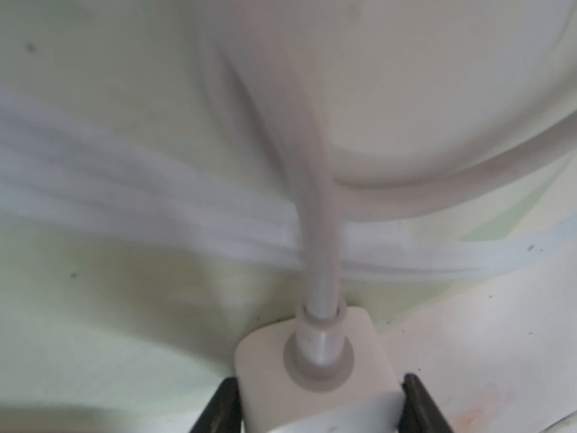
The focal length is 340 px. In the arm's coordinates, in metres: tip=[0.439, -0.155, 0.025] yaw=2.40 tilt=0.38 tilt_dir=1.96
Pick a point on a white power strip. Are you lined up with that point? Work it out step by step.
White power strip: at (319, 432)
Going straight down, the gripper lands at: (322, 397)
Error right in the image ≈ -0.004 m
Error up in the image ≈ 0.006 m (measured parallel to the ground, though from here the point appears below the landing spot)
Image right, in the arm's axes = (cos(yaw), sin(yaw)) = (cos(2.40), sin(2.40)) = (-0.737, 0.675)
Image up, in the arm's axes = (-sin(yaw), cos(yaw)) = (-0.675, -0.737)
Move = error right × image right + error up × image up = -0.004 × (-0.737, 0.675) + 0.006 × (-0.675, -0.737) = (-0.001, -0.007) m
New position = tip + move = (0.439, -0.155) + (-0.001, -0.007) = (0.438, -0.162) m
Length of the move = √((-0.001)² + (-0.007)²) = 0.007 m
Lined up (within 0.02 m)? 0.007 < 0.02, so yes
